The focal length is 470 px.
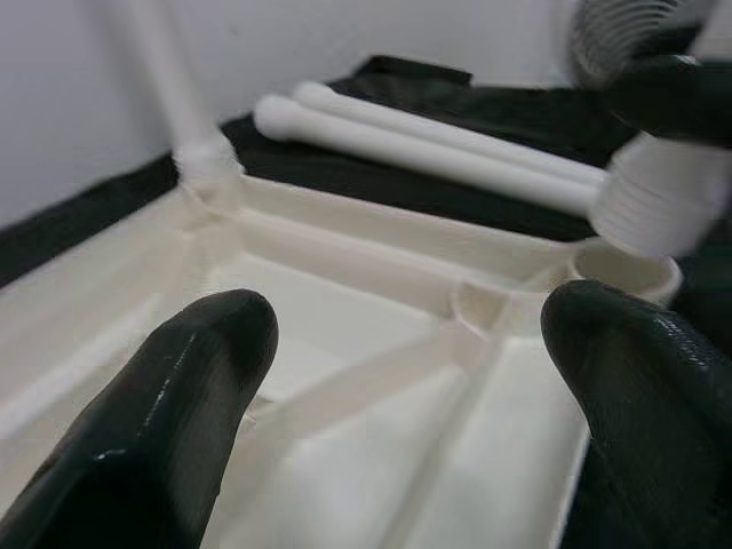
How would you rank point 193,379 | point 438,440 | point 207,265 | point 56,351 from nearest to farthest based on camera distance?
point 193,379 < point 438,440 < point 56,351 < point 207,265

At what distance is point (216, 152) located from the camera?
1.030 feet

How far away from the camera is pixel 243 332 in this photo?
0.276 ft

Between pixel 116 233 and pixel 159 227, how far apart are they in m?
0.026

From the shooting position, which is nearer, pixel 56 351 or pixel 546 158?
pixel 56 351

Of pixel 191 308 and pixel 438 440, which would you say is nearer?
pixel 191 308

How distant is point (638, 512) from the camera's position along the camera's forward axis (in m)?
0.072

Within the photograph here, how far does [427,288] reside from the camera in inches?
10.22

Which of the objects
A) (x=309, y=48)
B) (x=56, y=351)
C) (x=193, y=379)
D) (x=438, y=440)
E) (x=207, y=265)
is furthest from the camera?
(x=309, y=48)

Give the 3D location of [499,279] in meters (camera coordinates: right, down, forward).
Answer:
(0.074, 0.003, 0.257)

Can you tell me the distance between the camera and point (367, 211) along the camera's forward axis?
282 millimetres

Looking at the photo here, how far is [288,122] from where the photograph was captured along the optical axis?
427 millimetres

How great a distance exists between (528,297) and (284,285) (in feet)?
0.463

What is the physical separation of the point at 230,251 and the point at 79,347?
0.103m

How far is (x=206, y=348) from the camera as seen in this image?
0.070 metres

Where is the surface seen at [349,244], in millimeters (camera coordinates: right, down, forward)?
(-10, -18, 285)

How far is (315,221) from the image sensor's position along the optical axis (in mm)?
301

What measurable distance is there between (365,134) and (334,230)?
0.141 m

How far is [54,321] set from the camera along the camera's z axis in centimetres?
23.5

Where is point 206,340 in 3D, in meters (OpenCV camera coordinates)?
(-0.024, 0.010, 0.071)

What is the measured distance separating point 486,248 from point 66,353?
0.225 m

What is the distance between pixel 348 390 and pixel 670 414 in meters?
0.153

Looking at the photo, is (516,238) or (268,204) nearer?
(516,238)
